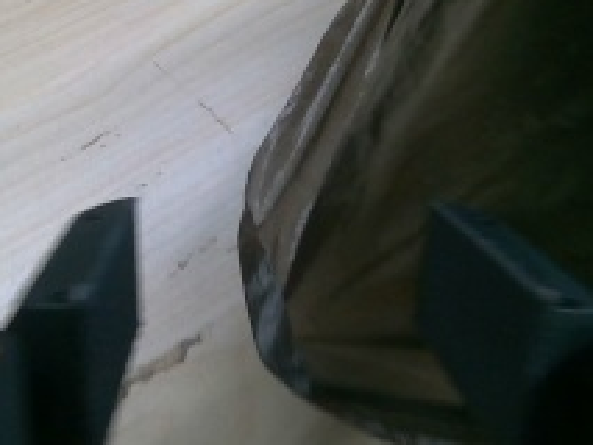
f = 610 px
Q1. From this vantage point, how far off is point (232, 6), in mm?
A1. Approximately 265 millimetres

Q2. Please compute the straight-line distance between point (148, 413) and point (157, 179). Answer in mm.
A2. Approximately 81 millimetres

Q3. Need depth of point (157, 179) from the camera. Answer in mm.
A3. Approximately 212 millimetres

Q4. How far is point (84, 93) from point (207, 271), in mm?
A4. Approximately 88 millimetres

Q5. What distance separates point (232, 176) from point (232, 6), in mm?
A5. Approximately 91 millimetres

